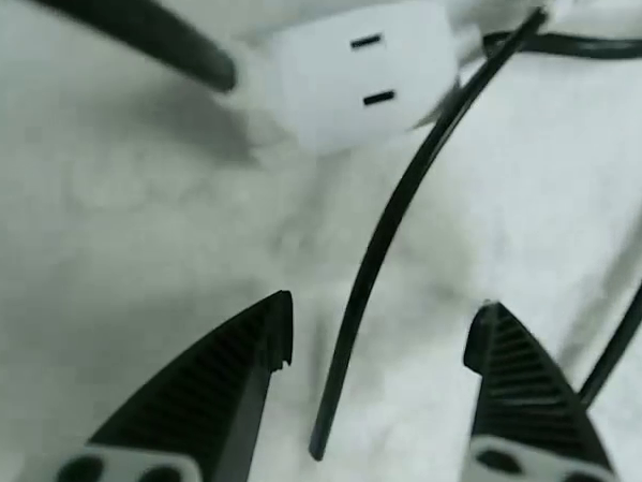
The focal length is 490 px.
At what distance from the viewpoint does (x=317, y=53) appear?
10.3 cm

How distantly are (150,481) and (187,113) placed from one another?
98 mm

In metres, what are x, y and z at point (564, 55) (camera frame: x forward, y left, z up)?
(0.125, -0.061, 0.047)

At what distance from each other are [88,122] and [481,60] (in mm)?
109

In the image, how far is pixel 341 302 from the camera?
5.63 inches

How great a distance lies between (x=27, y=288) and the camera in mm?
147

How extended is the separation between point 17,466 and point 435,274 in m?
0.147

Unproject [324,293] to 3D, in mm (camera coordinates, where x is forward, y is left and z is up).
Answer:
(142, -1, -15)

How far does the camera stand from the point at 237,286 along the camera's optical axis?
144mm

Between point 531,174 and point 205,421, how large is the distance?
0.102 meters

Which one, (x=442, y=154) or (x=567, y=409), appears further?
(x=442, y=154)

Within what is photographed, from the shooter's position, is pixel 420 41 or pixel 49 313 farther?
pixel 49 313

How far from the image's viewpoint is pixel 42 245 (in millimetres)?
145

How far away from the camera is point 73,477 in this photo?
0.070m

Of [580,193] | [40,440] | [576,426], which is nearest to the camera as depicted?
[576,426]

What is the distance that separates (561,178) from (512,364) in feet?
0.186

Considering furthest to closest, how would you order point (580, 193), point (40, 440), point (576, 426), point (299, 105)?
point (40, 440), point (580, 193), point (299, 105), point (576, 426)

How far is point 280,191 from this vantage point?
5.44 inches

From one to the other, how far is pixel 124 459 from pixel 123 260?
0.082 m

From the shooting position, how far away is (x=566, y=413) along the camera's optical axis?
0.285 feet

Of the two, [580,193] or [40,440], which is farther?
[40,440]

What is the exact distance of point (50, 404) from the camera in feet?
0.499

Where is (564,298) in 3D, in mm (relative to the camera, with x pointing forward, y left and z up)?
(136, -67, -16)
